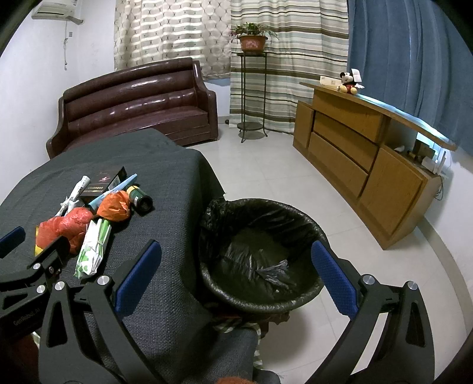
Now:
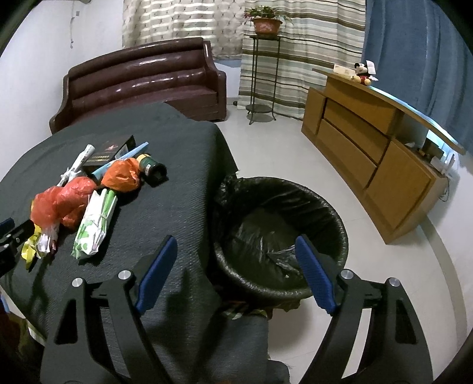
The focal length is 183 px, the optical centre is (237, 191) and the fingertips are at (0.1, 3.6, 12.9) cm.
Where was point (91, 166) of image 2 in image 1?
[87, 196]
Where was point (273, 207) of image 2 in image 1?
[260, 226]
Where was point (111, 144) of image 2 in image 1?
[104, 175]
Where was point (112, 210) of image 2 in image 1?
[107, 237]
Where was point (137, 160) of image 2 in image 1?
[127, 192]
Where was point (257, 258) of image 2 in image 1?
[246, 276]
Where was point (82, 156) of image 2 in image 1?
[79, 187]
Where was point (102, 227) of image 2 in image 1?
[99, 252]
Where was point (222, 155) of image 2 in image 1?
[208, 180]
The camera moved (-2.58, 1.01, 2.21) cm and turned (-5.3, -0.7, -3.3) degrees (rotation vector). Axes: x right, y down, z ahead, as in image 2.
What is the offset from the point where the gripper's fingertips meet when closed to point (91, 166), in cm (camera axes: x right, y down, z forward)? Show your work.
In image 1: (87, 196)
Lens distortion: too large to triangulate
Depth by eye ≈ 19.2 cm
Right of the camera ≈ -20.3 cm
Down from the camera ≈ -3.5 cm
Offset = (right, down, depth) - fingertips = (-20.3, -3.5, 19.2) - (0.1, 3.6, 12.9) = (-20.4, -7.1, 6.3) cm
If I closed now, would that point be between the fingertips? no
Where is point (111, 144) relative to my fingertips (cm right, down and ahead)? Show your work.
In image 1: (104, 175)
Lens distortion: too large to triangulate
Depth by eye ≈ 23.2 cm
Right of the camera ≈ -20.0 cm
Down from the camera ≈ -7.4 cm
Offset = (right, down, depth) - fingertips = (-20.0, -7.4, 23.2) - (0.1, 3.6, 12.9) = (-20.1, -11.0, 10.3) cm
If I closed now, would that point be between the fingertips? no
